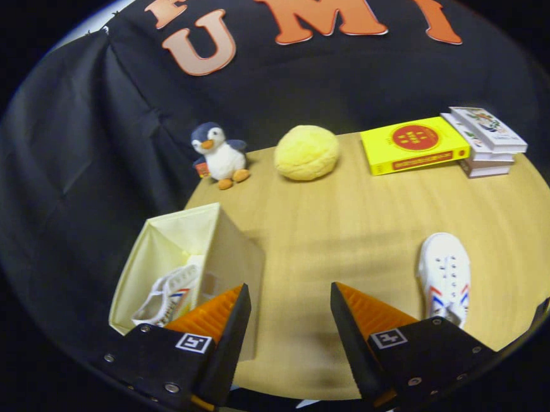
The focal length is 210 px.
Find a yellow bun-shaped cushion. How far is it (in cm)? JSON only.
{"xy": [306, 154], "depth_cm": 44.6}
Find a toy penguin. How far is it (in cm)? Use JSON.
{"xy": [224, 158], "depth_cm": 56.3}
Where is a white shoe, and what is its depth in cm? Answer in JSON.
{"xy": [444, 266], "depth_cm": 22.3}
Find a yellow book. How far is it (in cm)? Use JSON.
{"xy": [418, 143], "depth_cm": 40.0}
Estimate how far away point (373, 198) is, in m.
0.406
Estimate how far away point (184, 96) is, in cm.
67.4
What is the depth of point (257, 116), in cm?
71.2
